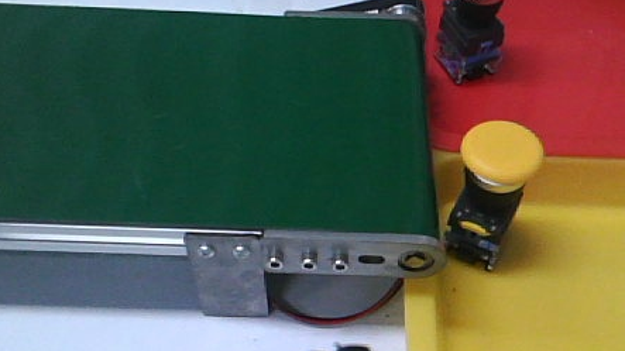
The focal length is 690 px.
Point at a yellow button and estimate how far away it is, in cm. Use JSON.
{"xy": [504, 152], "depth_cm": 31.9}
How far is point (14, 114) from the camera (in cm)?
33.7
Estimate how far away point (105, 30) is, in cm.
37.5
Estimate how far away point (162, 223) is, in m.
0.30
